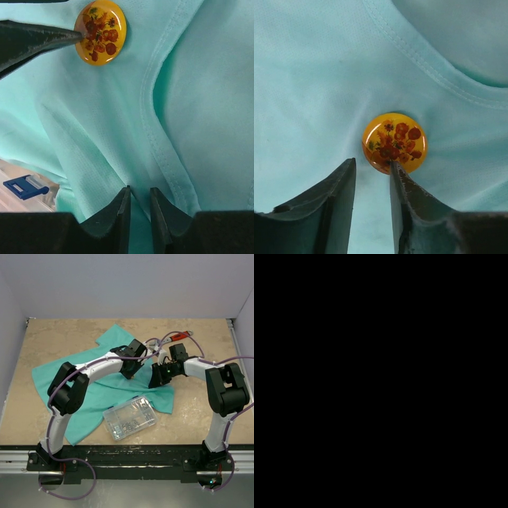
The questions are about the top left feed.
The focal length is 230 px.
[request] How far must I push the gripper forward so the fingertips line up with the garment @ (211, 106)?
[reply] About 1.9 centimetres
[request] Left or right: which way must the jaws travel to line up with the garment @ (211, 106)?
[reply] Right
